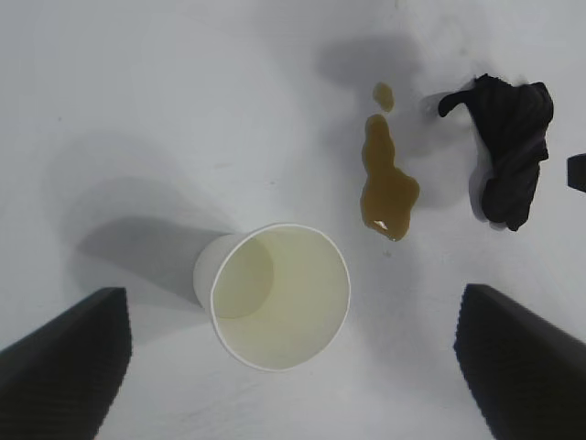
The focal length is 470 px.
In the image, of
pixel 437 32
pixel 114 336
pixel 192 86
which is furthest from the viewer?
pixel 437 32

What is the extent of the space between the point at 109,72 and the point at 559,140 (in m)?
0.362

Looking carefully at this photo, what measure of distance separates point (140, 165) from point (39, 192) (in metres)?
0.050

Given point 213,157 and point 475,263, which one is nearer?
point 213,157

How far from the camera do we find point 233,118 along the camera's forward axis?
0.929ft

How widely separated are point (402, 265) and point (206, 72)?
0.609ft

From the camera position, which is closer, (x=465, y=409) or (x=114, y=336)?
(x=114, y=336)

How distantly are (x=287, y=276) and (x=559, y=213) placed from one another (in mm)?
264

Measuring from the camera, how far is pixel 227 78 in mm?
282

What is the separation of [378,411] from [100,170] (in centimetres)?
23.8

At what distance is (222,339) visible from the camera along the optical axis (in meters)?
0.199

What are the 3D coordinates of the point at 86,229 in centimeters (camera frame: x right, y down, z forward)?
(-11.0, 1.1, 24.6)

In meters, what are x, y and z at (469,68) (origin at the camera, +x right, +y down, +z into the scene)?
(0.131, -0.108, 0.367)

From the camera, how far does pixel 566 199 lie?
413mm

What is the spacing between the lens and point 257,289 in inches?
11.30

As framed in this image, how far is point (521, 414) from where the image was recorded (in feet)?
0.313

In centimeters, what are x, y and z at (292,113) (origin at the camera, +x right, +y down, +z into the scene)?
(-0.4, -6.0, 30.1)

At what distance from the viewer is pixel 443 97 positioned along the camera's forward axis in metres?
0.355

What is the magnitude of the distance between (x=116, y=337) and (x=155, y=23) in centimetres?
20.3

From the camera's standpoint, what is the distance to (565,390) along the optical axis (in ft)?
0.263

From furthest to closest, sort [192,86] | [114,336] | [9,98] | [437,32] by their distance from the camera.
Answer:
[437,32]
[192,86]
[9,98]
[114,336]

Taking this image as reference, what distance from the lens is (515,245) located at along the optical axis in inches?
15.25

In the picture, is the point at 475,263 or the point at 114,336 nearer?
the point at 114,336
